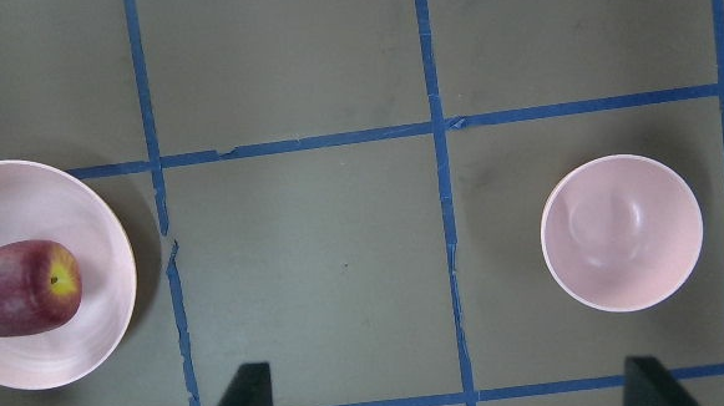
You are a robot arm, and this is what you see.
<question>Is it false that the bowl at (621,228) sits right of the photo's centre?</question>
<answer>no</answer>
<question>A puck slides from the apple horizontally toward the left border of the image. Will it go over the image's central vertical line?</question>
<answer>no</answer>
